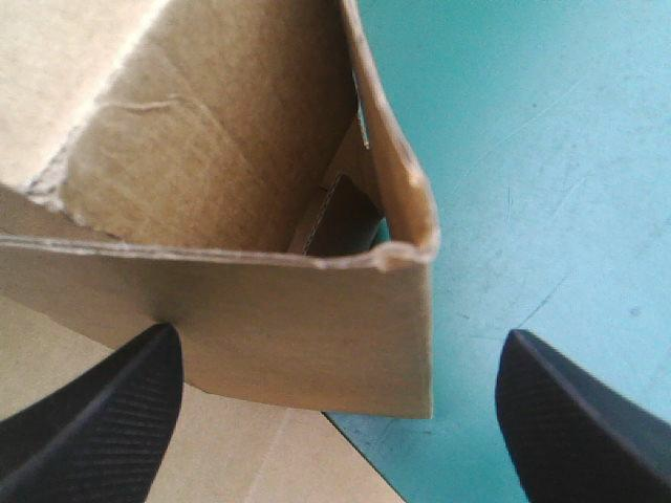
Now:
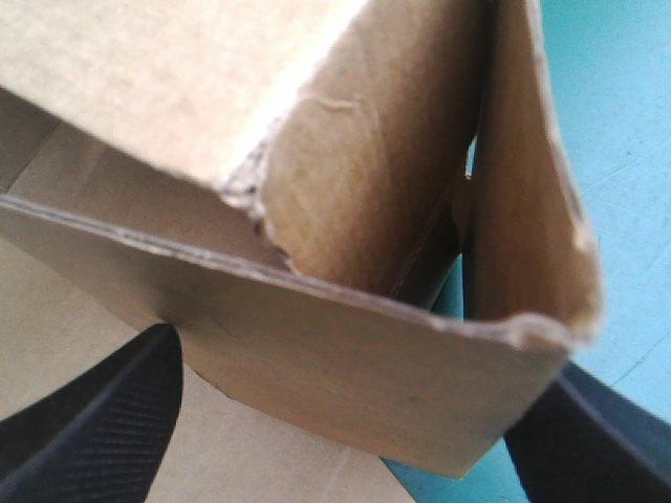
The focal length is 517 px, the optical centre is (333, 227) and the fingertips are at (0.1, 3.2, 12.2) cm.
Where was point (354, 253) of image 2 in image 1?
[214, 229]
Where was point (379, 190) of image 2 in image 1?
[232, 171]
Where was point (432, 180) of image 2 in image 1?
[308, 155]
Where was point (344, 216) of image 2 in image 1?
[187, 198]
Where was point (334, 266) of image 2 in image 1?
[189, 242]
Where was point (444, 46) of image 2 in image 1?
[276, 36]
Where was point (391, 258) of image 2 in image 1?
[273, 228]
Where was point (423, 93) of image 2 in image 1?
[263, 81]
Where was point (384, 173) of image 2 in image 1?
[234, 156]
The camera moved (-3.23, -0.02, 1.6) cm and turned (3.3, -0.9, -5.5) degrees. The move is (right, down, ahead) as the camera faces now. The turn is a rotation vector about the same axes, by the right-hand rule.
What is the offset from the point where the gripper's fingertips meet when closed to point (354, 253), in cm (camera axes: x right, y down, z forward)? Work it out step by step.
Same point in image 1: (214, 229)
Lens distortion: small
Without the rotation = (214, 229) rotated by (-3.3, 0.9, 5.5) degrees = (221, 248)
Disparity in x = 221 − 354 = -133 px
Pixels from centre = 221 − 333 = -112 px
Depth = (focal length × move right − pixels from centre × move ahead) / disparity = (517 × (-3.23) − (-112) × 1.6) / (-133) = (-1669.91 − (-179.2)) / (-133) = -1490.71 / (-133) = 11.2 cm
Right of the camera = (x − centre x) × depth / focal length = (354 − 333) × 11.2 / 517 = 0.5 cm
Down from the camera = (y − centre y) × depth / focal length = (253 − 227) × 11.2 / 517 = 0.6 cm
Offset = (right, down, depth) − fingertips = (0.5, 0.6, 11.2) − (0.1, 3.2, 12.2) = (0.4, -2.6, -1.0) cm
Is that point where the fingertips would close? no
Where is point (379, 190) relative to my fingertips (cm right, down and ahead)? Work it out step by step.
Same point in image 1: (232, 171)
Lens distortion: small
Without the rotation = (232, 171) rotated by (-3.3, 0.9, 5.5) degrees = (245, 192)
Disparity in x = 245 − 379 = -134 px
Pixels from centre = 245 − 333 = -88 px
Depth = (focal length × move right − pixels from centre × move ahead) / disparity = (517 × (-3.23) − (-88) × 1.6) / (-134) = (-1669.91 − (-140.8)) / (-134) = -1529.11 / (-134) = 11.4 cm
Right of the camera = (x − centre x) × depth / focal length = (379 − 333) × 11.4 / 517 = 1.0 cm
Down from the camera = (y − centre y) × depth / focal length = (190 − 227) × 11.4 / 517 = -0.8 cm
Offset = (right, down, depth) − fingertips = (1.0, -0.8, 11.4) − (0.1, 3.2, 12.2) = (0.9, -4.0, -0.8) cm
Is that point where the fingertips would close? no
